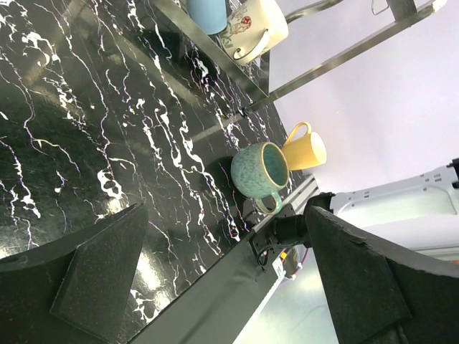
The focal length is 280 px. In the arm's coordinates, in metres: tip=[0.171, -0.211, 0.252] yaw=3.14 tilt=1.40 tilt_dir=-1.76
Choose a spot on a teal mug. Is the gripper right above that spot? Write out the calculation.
Teal mug: at (259, 166)
Spot straight below the gripper: (60, 258)
Offset right in the image ≈ 0.261 m
Offset up in the image ≈ 0.186 m
Image right, in the arm's axes = (cos(yaw), sin(yaw)) = (cos(3.14), sin(3.14)) = (-1.000, 0.002)
Image up, in the arm's axes = (-sin(yaw), cos(yaw)) = (-0.002, -1.000)
Move = offset right * image right + offset up * image up = 0.261 * (-1.000, 0.002) + 0.186 * (-0.002, -1.000) = (-0.261, -0.185) m
Target = tip + move = (0.171, -0.211) + (-0.261, -0.185) = (-0.090, -0.396) m
Length of the move = sqrt((-0.261)^2 + (-0.185)^2) = 0.320 m
Lined up (within 0.02 m)? 0.320 >= 0.02, so no
